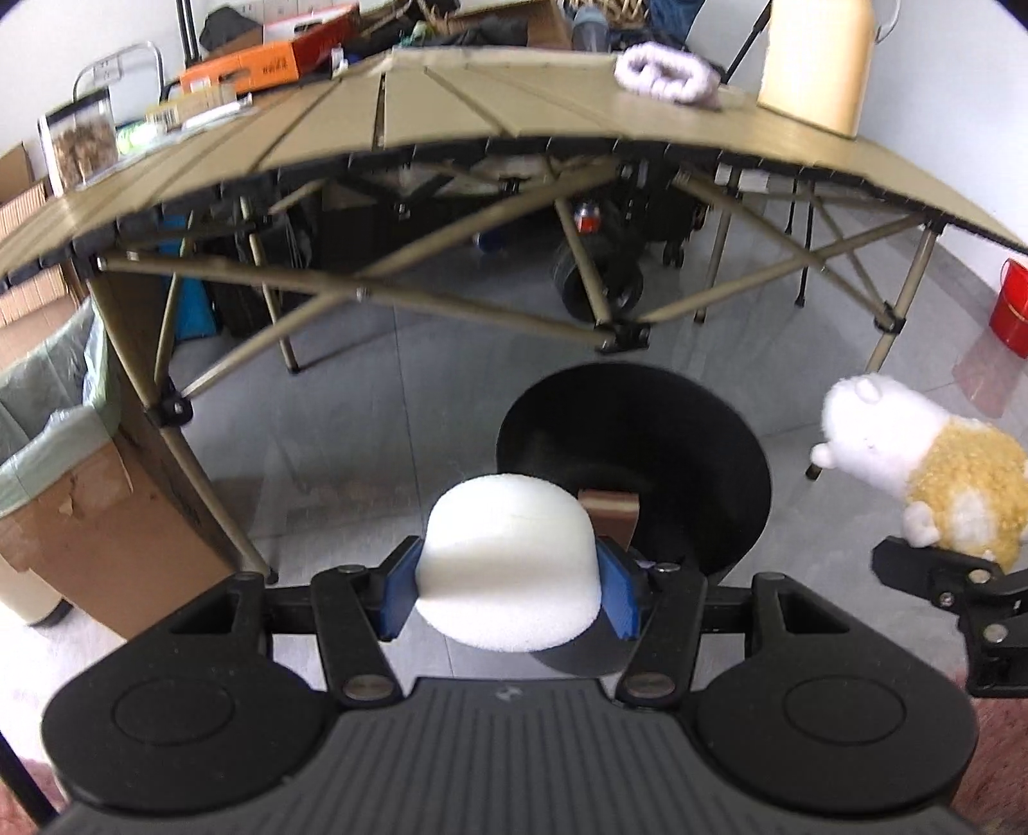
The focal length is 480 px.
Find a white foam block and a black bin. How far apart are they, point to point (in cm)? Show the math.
White foam block: at (508, 572), depth ≈ 12.3 cm
Black bin: at (644, 430), depth ≈ 47.5 cm
Gap in the image plane ≈ 14.0 cm
Depth gap = 47.5 - 12.3 = 35.2 cm
Straight-line distance = √(gap in the image plane² + depth gap²) = √(14.0² + 35.2²) = 37.9 cm
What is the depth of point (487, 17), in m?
0.618
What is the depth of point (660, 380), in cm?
42.2
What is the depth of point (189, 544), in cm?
44.9
